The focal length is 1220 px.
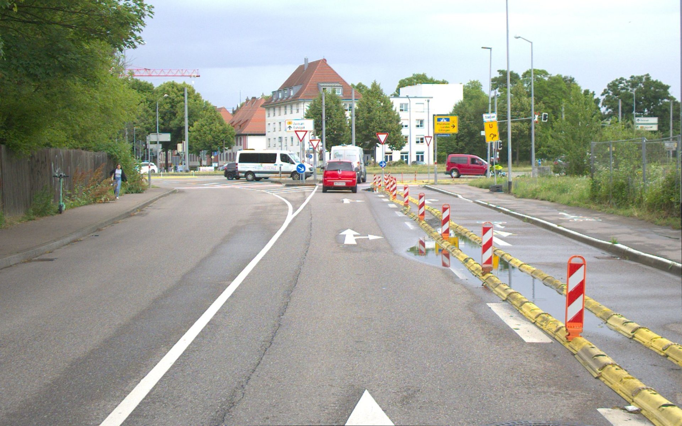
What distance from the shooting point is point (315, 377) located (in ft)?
26.8

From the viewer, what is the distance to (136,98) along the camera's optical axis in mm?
33709

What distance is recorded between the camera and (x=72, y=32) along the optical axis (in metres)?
24.3

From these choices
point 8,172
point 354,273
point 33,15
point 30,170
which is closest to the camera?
point 354,273

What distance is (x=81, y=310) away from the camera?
12.1 metres

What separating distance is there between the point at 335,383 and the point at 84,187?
3700 cm

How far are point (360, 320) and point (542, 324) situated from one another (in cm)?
167

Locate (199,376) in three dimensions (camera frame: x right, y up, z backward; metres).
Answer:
(-0.95, -1.14, -8.35)

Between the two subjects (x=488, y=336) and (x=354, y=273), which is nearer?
(x=488, y=336)

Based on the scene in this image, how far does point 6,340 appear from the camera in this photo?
10114mm

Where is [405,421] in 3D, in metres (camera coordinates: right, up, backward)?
(0.38, -1.19, -6.83)

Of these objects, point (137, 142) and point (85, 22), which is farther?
point (137, 142)

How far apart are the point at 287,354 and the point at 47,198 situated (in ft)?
86.3

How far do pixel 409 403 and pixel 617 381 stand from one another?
164 centimetres

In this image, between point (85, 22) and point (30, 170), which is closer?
point (85, 22)

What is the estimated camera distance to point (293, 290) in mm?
13644

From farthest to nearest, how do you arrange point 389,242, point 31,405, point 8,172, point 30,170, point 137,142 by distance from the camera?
point 137,142
point 30,170
point 8,172
point 389,242
point 31,405

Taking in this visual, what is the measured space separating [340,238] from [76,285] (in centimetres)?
828

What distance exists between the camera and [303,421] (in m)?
6.80

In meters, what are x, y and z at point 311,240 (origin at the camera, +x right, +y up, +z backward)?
(-0.49, -0.57, -21.74)

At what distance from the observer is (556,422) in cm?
684

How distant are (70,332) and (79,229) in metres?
14.6

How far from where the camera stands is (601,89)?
3022 inches
